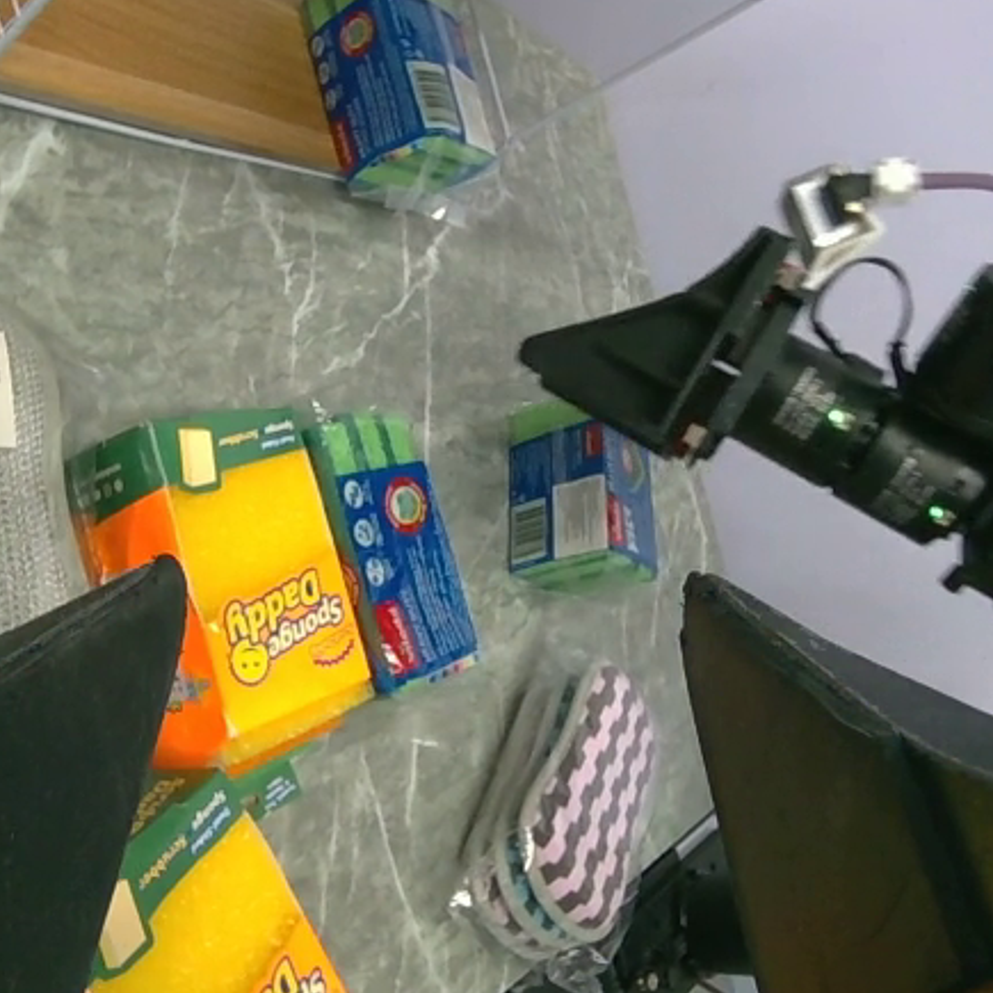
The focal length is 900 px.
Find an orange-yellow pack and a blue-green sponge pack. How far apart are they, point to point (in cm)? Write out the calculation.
Orange-yellow pack: pixel (211, 489), depth ≈ 32.1 cm
Blue-green sponge pack: pixel (583, 510), depth ≈ 55.9 cm
Offset in the image plane ≈ 16.6 cm
Depth offset = 55.9 - 32.1 = 23.8 cm
Straight-line distance = sqrt(offset in the image plane^2 + depth offset^2) = sqrt(16.6^2 + 23.8^2) = 29.0 cm
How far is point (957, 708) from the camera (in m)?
0.090
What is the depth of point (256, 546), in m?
0.331
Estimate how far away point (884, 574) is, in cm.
80.1
